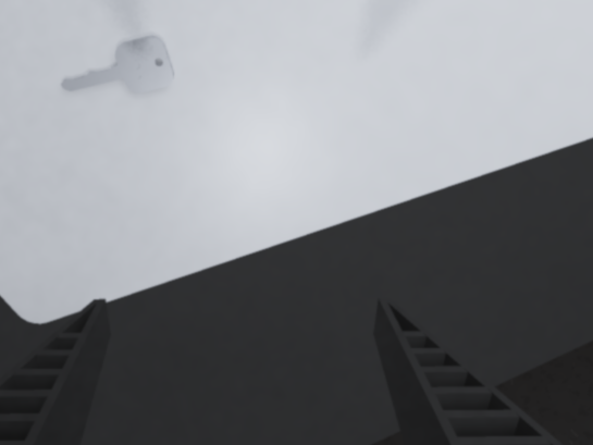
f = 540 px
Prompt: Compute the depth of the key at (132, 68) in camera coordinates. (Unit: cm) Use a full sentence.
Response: The key at (132, 68) lies at roughly 26.1 centimeters from the camera.

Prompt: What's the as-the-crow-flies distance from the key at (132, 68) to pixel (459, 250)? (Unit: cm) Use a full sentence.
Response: In the real scene, the key at (132, 68) and pixel (459, 250) are separated by 21.7 centimeters, point to point.

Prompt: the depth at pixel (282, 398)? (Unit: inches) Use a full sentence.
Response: In this image, the depth of pixel (282, 398) is roughly 16.1 inches.

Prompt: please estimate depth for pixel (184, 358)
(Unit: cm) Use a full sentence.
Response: Relative to the camera, pixel (184, 358) sits at a depth of 38.1 centimeters.

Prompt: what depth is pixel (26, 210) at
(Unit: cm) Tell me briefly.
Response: Pixel (26, 210) sits 30.6 centimeters from the camera.

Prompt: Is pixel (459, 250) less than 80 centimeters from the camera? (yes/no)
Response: yes

